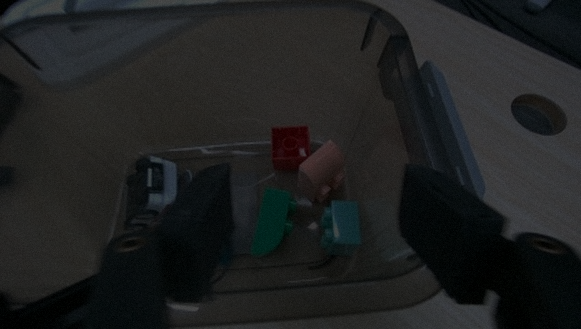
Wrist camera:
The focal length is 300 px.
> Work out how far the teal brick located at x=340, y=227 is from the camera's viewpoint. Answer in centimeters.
The teal brick located at x=340, y=227 sits about 21 cm away.
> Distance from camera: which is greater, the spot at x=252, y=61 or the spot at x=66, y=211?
Looks like the spot at x=66, y=211.
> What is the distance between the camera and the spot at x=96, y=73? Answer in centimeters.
Estimated at 20 cm.
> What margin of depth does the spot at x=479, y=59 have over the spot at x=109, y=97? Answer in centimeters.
Approximately 10 cm.
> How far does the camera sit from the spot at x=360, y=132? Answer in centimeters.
21 cm, roughly.
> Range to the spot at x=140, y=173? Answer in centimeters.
About 21 cm.
